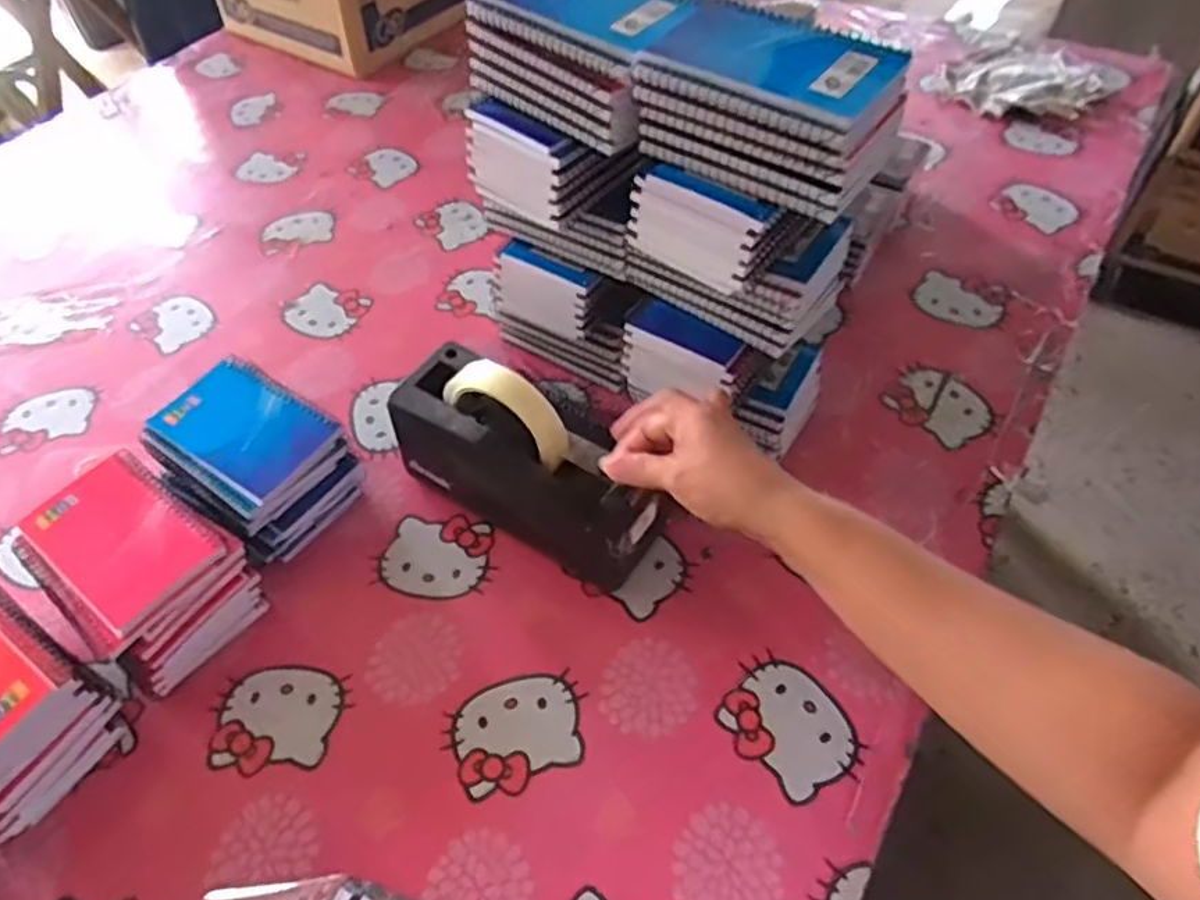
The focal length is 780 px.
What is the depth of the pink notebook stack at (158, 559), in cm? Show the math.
Edge pixels: (71, 481), (215, 655)
Real size ≈ 15.9 cm
Size in pixels = √((215 - 71)² + (655 - 481)²) = 226 px
Depth = focal length · real size / size in pixels = 780 · 15.9 / 226 = 54.9 cm
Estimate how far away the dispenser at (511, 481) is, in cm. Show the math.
Edge pixels: (399, 383), (652, 542)
Real size ≈ 21.3 cm
Size in pixels = √((652 - 399)² + (542 - 383)²) = 299 px
Depth = focal length · real size / size in pixels = 780 · 21.3 / 299 = 55.6 cm
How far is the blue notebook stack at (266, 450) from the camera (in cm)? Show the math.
Edge pixels: (185, 390), (325, 528)
Real size ≈ 15.2 cm
Size in pixels = √((325 - 185)² + (528 - 390)²) = 197 px
Depth = focal length · real size / size in pixels = 780 · 15.2 / 197 = 60.2 cm
